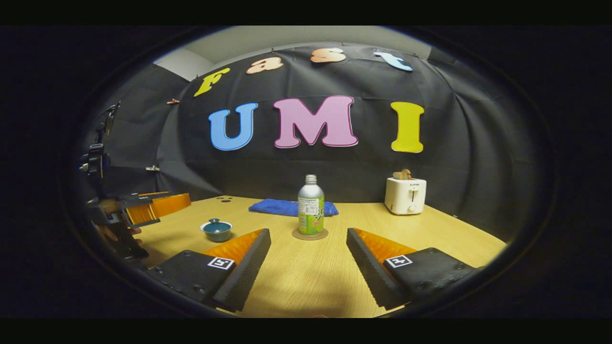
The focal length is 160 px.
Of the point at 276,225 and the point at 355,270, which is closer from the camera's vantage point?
the point at 355,270

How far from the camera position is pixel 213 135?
0.747 metres

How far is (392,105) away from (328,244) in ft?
2.282

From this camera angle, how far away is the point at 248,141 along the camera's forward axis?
28.36 inches

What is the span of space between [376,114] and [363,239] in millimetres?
666

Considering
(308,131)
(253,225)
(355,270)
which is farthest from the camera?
(308,131)

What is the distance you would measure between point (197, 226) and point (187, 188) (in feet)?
1.827

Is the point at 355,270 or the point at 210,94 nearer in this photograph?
the point at 355,270

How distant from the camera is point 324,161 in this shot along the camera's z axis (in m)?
0.683

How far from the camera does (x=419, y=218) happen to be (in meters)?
0.453

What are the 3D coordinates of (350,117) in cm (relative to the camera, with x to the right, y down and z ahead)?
(20.8, -33.9, 59.9)

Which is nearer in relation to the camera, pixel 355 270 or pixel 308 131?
pixel 355 270

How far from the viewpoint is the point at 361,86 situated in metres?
0.542

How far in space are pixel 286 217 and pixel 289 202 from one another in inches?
5.92

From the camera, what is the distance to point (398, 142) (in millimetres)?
582

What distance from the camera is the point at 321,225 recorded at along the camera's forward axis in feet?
1.326

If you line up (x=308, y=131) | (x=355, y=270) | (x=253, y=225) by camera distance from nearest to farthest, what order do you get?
(x=355, y=270)
(x=253, y=225)
(x=308, y=131)

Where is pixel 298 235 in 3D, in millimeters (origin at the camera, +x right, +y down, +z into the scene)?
(-9, 151, 411)

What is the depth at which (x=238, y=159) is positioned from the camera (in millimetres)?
768

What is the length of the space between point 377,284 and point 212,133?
97.0 centimetres

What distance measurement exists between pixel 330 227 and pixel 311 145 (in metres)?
0.405

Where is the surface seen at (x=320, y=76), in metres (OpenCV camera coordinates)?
(0.085, -0.593, 0.566)

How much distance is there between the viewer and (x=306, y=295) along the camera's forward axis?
0.615 feet
